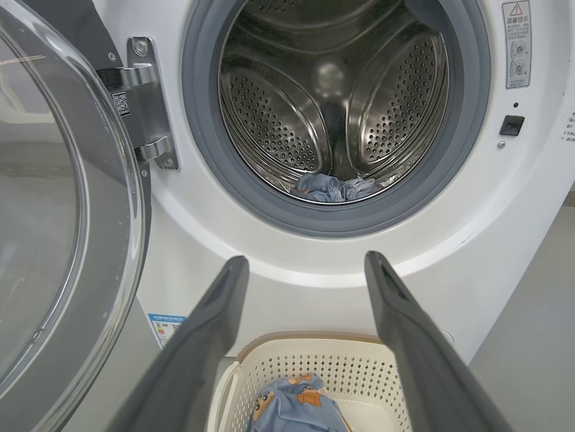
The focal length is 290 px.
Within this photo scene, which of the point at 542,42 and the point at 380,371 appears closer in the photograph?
the point at 542,42

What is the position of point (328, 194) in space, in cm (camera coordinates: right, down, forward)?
(6.8, -3.4, 48.9)

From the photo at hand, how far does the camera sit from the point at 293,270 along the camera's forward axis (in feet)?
1.45

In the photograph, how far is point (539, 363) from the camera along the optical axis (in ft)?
1.77

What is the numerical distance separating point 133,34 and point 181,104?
0.244 feet

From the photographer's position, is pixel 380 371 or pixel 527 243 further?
pixel 380 371

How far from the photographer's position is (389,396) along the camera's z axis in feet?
1.58

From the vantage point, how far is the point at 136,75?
0.29 meters

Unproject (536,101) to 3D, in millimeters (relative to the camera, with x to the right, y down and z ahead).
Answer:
(265, -123, 284)

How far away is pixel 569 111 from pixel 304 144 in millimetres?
470

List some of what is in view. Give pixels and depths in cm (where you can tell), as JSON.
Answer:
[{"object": "drum", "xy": [268, 114], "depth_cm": 63.3}, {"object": "washing machine door", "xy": [23, 210]}]

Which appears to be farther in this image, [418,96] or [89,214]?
[418,96]

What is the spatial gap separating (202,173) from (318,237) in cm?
17.5

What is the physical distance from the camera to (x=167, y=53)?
0.976 feet

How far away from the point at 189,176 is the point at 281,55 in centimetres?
35.9

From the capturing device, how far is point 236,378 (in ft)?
1.36

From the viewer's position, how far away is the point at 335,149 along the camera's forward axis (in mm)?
661

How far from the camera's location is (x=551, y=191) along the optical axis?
1.049ft
